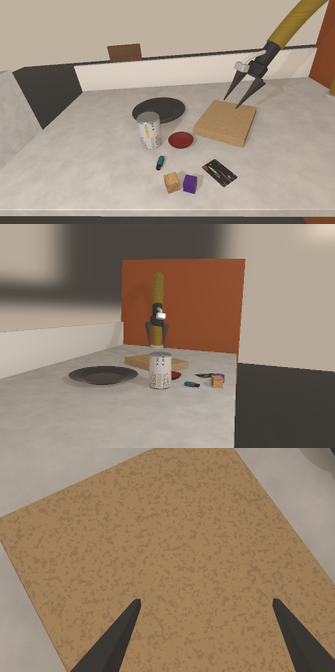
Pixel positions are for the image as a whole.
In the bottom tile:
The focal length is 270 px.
[INFO] depth to the box: 18 cm
[INFO] the box L/R of the fingertips: left
